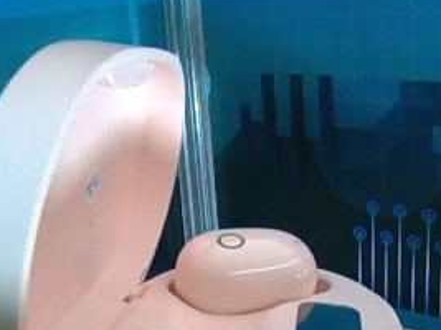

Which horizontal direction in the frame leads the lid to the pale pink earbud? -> Right.
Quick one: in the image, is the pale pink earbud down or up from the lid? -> Down.
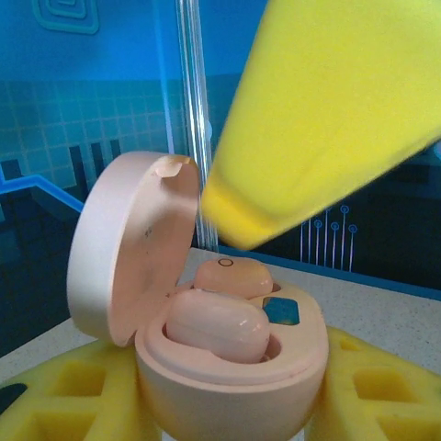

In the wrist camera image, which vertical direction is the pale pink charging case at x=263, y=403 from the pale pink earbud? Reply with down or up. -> Down.
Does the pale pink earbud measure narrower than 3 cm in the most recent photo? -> Yes.
